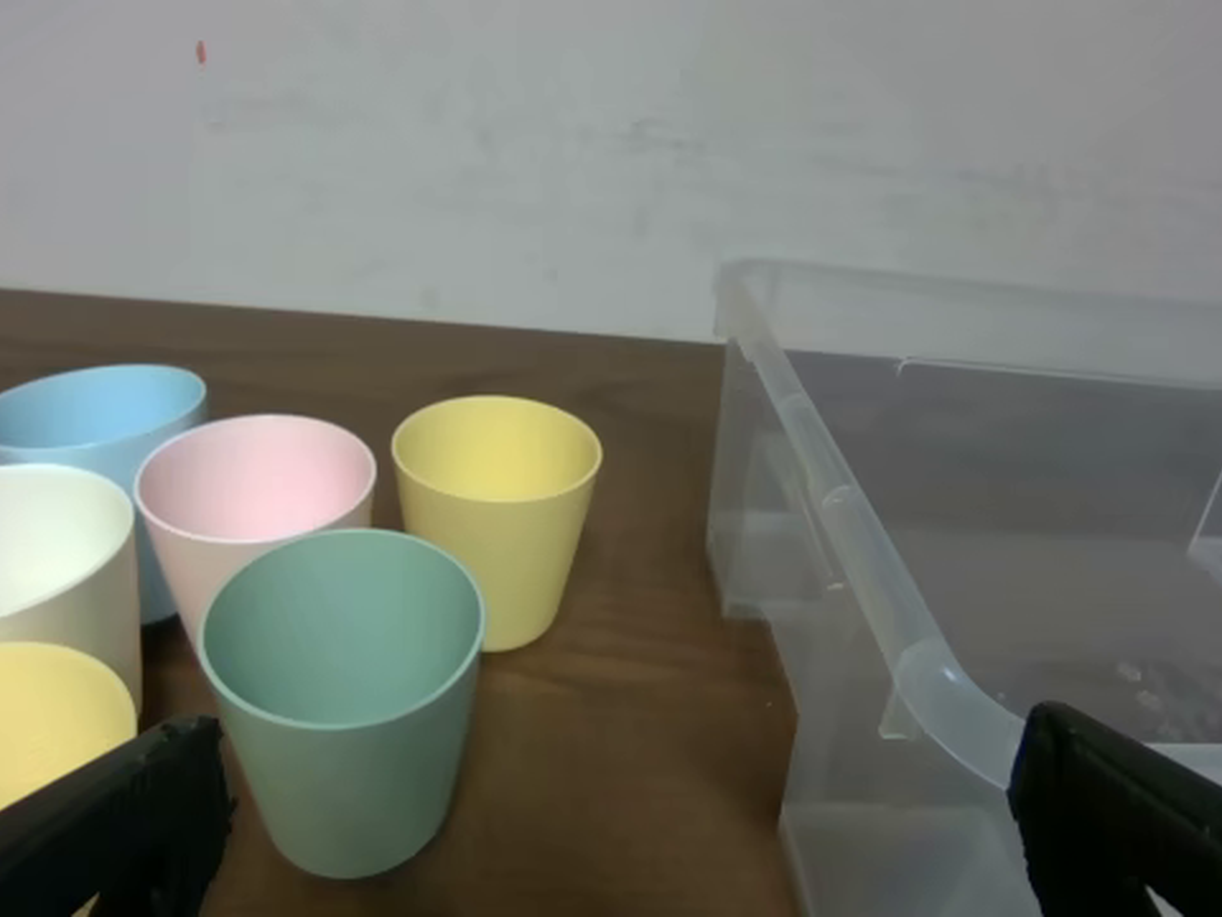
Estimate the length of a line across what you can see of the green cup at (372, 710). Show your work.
True size ≈ 10.2 cm
Edges: (306, 534), (423, 847)
Size in the image = √((423 − 306)² + (847 − 534)²) = 334 px
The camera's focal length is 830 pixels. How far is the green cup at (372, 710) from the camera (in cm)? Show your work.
Depth = focal length × true size / size in the image = 830 × 10.2 / 334 = 25.3 cm
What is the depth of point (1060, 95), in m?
0.539
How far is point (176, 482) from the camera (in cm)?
28.7
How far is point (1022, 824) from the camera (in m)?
0.093
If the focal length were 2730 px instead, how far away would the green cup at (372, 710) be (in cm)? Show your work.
Depth = focal length × true size / size in the image = 2730 × 10.2 / 334 = 83.4 cm
